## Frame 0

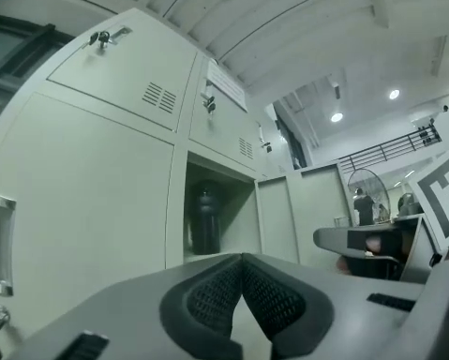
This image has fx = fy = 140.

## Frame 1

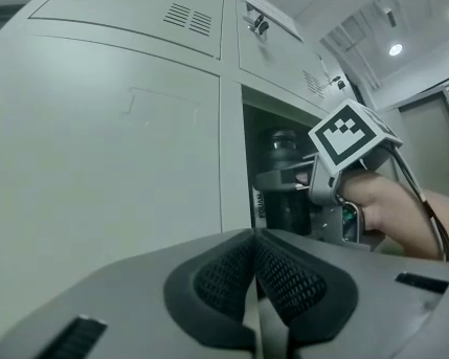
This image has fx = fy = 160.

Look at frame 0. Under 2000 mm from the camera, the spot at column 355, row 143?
No.
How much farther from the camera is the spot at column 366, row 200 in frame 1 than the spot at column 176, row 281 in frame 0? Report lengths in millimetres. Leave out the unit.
64
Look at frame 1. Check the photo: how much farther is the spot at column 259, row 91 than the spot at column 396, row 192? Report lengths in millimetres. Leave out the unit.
82
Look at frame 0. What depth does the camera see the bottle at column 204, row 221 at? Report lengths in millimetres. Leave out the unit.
356
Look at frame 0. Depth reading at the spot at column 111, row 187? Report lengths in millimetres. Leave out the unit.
170
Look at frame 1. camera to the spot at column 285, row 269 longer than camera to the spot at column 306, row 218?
No.
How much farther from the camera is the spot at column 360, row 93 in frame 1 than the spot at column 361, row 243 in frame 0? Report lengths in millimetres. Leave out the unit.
4045
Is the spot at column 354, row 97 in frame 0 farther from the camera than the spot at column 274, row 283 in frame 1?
Yes.
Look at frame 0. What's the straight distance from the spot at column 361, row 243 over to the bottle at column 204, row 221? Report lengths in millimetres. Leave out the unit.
326
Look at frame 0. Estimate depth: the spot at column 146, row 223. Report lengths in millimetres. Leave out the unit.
191
